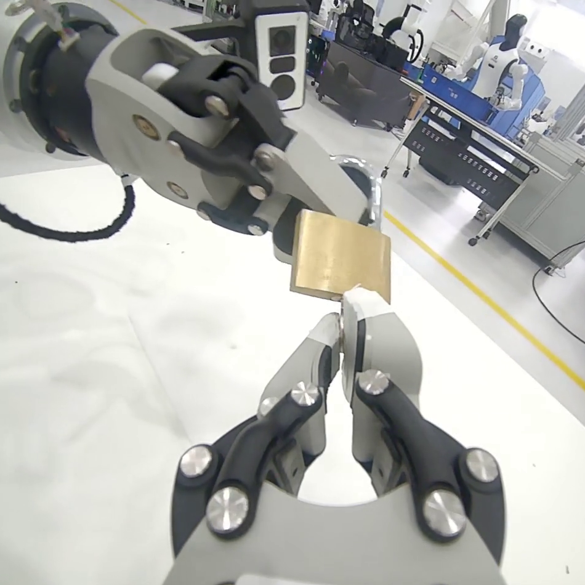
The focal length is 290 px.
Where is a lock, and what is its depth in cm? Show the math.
Location: (341, 255)
Opposite edges: (293, 253), (390, 262)
Size in the image = √((390 − 293)² + (262 − 253)²) = 97 px
Actual size ≈ 4.5 cm
Distance = focal length × actual size / size in the image = 290 × 4.5 / 97 = 13.5 cm
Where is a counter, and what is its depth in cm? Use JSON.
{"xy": [83, 308], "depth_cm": 28.5}
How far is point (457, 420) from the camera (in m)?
0.357
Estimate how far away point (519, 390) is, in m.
0.433
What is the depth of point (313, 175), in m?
0.122
